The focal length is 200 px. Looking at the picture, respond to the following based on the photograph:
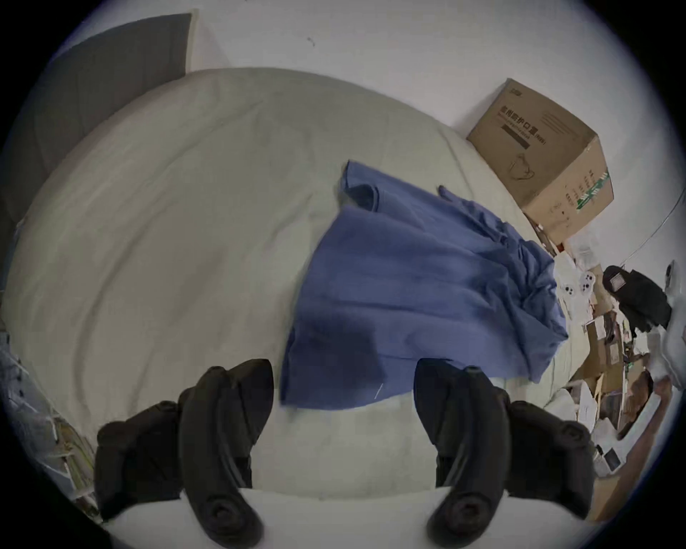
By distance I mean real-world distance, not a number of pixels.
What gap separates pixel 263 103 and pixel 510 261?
50.1 centimetres

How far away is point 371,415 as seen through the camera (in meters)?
0.118

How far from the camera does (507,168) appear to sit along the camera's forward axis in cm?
60.6

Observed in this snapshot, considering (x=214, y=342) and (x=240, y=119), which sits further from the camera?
(x=240, y=119)

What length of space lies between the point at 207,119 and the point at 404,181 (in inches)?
12.90

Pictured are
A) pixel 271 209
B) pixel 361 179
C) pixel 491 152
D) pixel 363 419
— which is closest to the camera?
pixel 363 419

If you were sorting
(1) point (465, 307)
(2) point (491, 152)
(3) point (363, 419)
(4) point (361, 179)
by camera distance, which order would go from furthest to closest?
(2) point (491, 152) → (4) point (361, 179) → (1) point (465, 307) → (3) point (363, 419)

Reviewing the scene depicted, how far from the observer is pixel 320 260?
0.153 m

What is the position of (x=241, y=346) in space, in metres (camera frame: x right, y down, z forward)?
(-0.064, 0.045, 0.113)

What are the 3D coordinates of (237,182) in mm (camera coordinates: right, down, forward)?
(-105, -92, 171)

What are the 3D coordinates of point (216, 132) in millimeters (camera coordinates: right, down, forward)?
(-177, -199, 201)

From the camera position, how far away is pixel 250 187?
17.3cm

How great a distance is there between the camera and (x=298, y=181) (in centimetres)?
19.5

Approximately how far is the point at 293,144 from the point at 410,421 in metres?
0.325

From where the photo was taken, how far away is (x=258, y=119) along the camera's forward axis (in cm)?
24.4

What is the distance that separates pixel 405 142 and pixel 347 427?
1.572 feet

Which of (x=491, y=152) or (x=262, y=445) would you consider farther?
(x=491, y=152)

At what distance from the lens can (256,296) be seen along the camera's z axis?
13.2cm

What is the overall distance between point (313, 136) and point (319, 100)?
228 millimetres

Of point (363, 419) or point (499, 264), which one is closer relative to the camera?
point (363, 419)

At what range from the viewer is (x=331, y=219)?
0.183 metres

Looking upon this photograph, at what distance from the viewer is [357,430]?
11.0 cm

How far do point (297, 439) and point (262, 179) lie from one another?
8.75 inches
